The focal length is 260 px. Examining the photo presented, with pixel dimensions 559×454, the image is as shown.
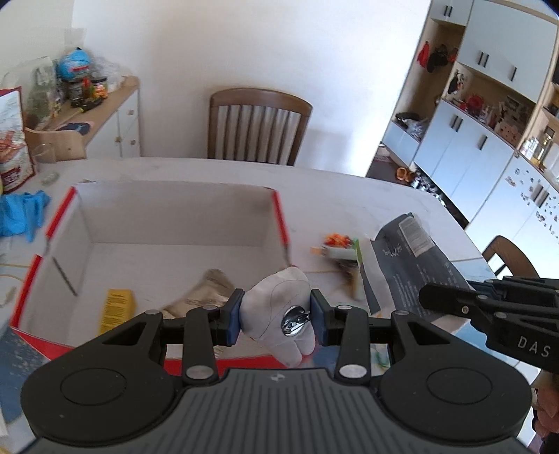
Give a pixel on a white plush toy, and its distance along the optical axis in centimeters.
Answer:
[279, 307], 12.9 centimeters

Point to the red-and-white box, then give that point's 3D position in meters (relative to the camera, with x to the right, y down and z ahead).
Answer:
[174,195], at (-0.131, -0.048, 0.318)

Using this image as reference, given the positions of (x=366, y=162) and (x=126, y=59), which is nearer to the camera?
(x=126, y=59)

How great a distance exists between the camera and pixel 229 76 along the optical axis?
0.982 metres

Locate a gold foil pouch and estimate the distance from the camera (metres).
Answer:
(206,293), 0.290 metres

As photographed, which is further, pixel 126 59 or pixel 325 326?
pixel 126 59

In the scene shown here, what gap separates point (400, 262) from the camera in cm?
18.6

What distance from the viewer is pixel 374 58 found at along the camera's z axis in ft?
3.321

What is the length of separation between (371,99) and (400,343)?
55.83 inches

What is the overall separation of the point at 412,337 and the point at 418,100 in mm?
3504

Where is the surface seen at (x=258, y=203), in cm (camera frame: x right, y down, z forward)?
(-2.5, -4.0, 34.5)

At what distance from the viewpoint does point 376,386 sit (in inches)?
2.12

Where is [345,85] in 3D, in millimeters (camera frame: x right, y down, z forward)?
(337, -727, 1112)

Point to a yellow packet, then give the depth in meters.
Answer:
[117, 307], 0.249 meters

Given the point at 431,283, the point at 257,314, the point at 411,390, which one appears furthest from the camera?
the point at 431,283

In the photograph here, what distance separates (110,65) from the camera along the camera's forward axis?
29.19 inches

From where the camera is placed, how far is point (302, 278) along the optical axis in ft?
0.471

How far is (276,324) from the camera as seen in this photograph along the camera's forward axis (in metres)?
0.128

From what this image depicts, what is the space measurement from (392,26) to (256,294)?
4.611ft

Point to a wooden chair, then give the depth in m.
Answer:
[258, 125], 1.129 m

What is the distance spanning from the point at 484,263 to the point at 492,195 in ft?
5.612

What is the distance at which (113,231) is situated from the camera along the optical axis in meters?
0.331
